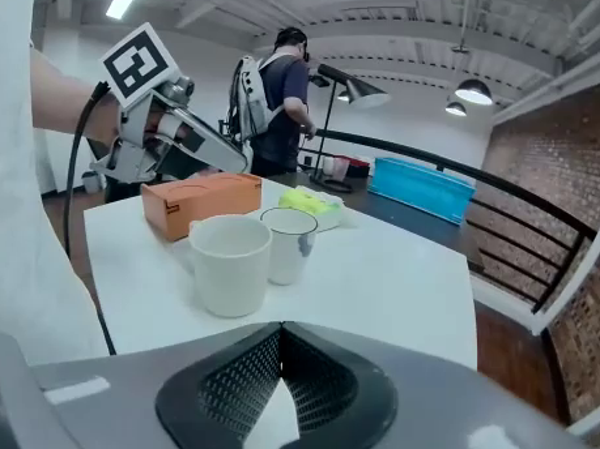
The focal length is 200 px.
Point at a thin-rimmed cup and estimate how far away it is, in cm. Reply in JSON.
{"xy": [288, 246], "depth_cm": 24.4}
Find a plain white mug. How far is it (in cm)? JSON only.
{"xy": [233, 266], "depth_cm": 18.3}
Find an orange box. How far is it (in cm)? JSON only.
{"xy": [201, 206], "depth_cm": 36.8}
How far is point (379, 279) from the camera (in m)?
0.310
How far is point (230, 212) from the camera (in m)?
0.436
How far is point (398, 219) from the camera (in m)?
0.566
